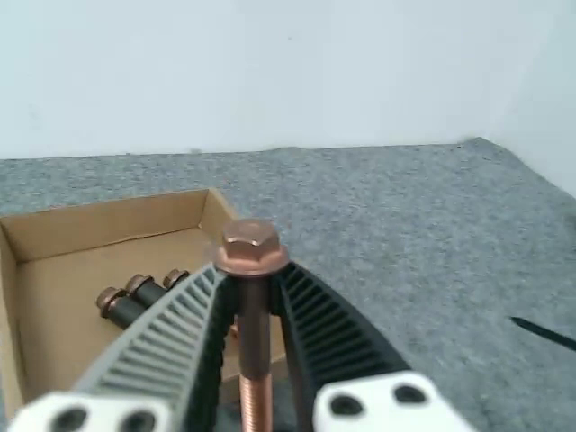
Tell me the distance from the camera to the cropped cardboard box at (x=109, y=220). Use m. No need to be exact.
0.30
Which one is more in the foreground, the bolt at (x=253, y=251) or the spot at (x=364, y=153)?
bolt at (x=253, y=251)
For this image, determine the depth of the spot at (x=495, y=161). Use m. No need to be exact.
0.65
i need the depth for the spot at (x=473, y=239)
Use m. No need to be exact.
0.45
